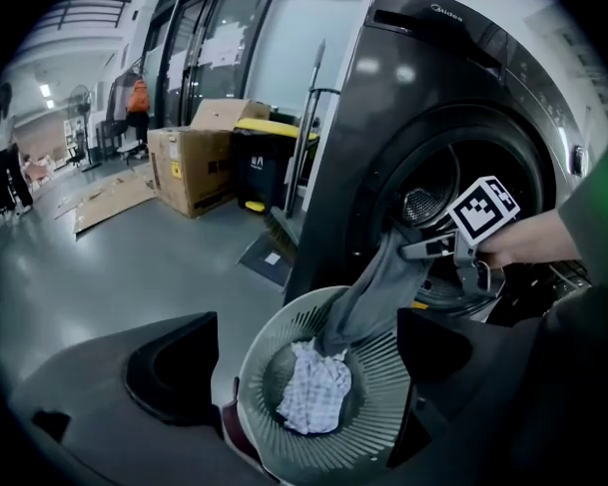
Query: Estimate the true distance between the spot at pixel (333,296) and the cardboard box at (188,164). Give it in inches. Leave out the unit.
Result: 33.9
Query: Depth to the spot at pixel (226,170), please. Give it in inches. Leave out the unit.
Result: 32.9
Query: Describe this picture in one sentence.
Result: A hand-held gripper with a cube-shaped marker moves dark grey cloth between a front-loading washing machine and a laundry basket, in a room with cardboard boxes and a bin in the background.
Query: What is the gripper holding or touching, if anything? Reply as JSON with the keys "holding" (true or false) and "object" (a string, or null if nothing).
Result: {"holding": true, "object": "dark grey cloth"}
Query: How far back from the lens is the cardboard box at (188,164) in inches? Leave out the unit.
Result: 23.1
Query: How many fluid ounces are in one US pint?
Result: 16 fluid ounces
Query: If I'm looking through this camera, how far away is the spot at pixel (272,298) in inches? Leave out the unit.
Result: 21.3
